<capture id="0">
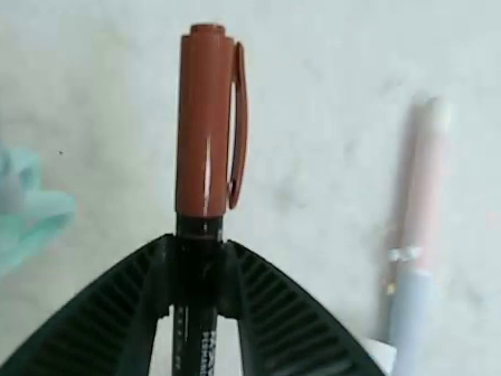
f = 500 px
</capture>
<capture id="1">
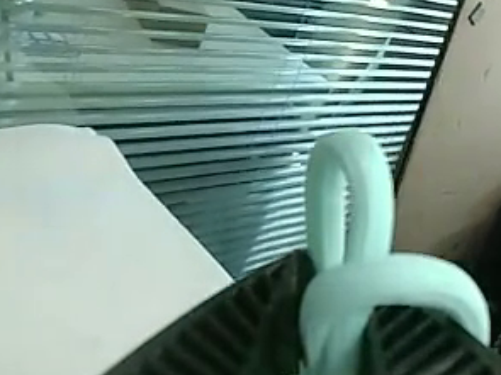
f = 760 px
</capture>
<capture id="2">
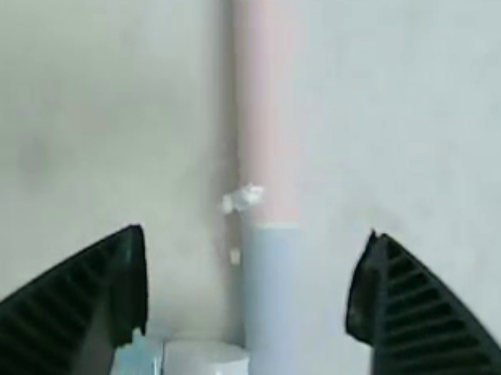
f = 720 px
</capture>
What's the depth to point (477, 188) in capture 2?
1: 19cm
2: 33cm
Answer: 1: 19cm
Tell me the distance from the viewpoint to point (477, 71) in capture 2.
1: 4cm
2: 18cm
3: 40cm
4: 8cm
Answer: 2: 18cm
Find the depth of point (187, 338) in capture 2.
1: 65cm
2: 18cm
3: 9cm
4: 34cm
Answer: 2: 18cm
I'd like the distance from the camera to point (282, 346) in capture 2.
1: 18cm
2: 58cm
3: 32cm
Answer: 1: 18cm
